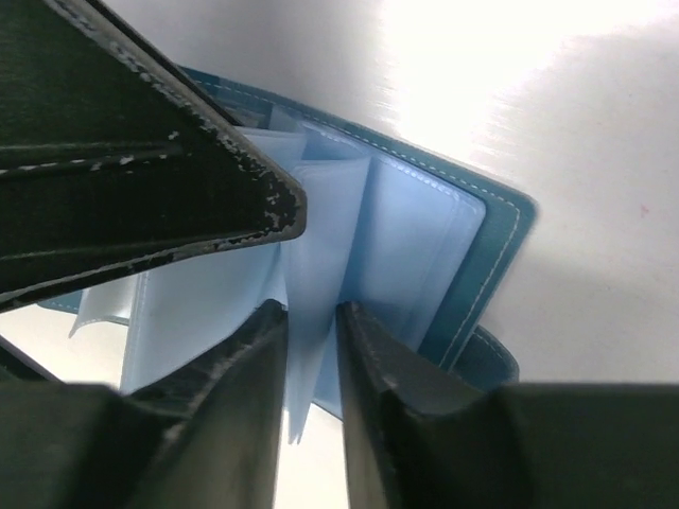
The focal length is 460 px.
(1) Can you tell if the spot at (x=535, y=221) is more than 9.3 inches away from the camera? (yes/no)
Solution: no
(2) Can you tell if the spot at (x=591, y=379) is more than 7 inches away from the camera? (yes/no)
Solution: no
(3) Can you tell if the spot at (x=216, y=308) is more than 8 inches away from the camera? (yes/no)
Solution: no
